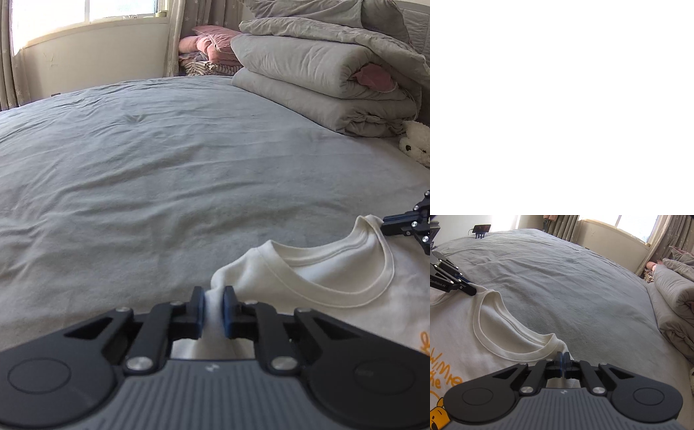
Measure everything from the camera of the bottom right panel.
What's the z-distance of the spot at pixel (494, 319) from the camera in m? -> Depth: 0.164 metres.
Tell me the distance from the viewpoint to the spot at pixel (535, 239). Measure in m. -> Looks like 0.786 metres.
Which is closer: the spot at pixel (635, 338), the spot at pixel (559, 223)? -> Looks like the spot at pixel (635, 338).
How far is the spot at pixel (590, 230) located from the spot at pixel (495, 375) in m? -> It comes to 2.424 metres.
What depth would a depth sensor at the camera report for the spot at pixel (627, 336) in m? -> It's 0.243 metres away.
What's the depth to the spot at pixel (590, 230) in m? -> 1.683 metres from the camera.
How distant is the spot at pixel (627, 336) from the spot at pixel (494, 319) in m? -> Around 0.257 metres.
